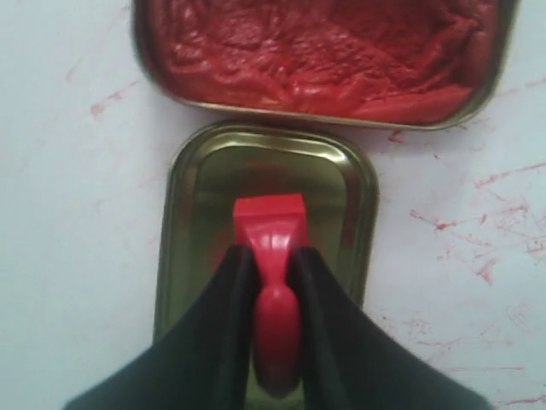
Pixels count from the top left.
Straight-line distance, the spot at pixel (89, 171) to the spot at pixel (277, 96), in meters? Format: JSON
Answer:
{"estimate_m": 0.084}
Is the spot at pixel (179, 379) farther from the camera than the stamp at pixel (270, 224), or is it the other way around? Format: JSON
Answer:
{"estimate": "stamp at pixel (270, 224)"}
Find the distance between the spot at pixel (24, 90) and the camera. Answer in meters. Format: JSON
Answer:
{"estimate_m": 0.170}
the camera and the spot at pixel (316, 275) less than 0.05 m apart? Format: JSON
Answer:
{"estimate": false}
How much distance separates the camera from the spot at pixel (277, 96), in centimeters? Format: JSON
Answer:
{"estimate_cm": 16.0}
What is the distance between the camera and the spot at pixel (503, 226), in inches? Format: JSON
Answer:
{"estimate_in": 7.2}
